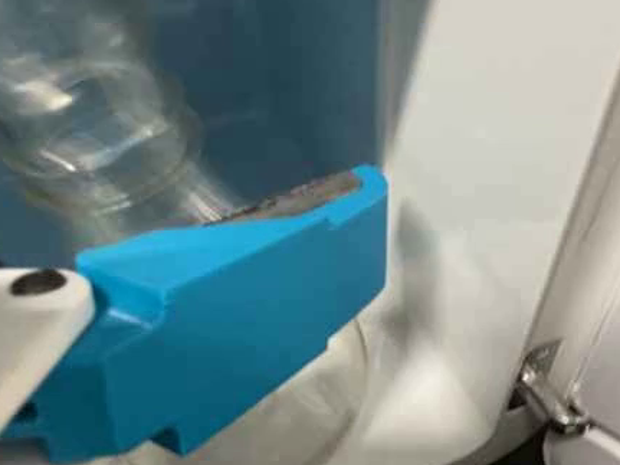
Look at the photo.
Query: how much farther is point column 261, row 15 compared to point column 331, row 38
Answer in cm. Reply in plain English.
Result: From the viewpoint, point column 261, row 15 is farther than point column 331, row 38 by approximately 5.2 centimeters.
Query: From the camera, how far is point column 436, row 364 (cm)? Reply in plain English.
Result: Point column 436, row 364 lies at roughly 20.3 centimeters from the camera.
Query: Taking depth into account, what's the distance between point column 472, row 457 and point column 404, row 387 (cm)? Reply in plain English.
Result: Straight-line distance, point column 472, row 457 to point column 404, row 387: 3.0 centimeters.
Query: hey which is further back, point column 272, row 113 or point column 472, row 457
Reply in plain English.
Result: Of the two, point column 272, row 113 and point column 472, row 457, the farther is point column 272, row 113.
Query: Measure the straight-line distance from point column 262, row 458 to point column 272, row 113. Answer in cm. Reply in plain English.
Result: Going straight from point column 262, row 458 to point column 272, row 113 covers 15.2 centimeters.
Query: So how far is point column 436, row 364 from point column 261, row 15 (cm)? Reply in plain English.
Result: From point column 436, row 364 to point column 261, row 15 it is 15.1 centimeters.
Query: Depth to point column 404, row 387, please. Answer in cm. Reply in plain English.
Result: Point column 404, row 387 appears at a camera distance of 20.7 centimeters.
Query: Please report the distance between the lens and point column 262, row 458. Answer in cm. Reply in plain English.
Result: Point column 262, row 458 has a depth from the camera of 19.4 centimeters.
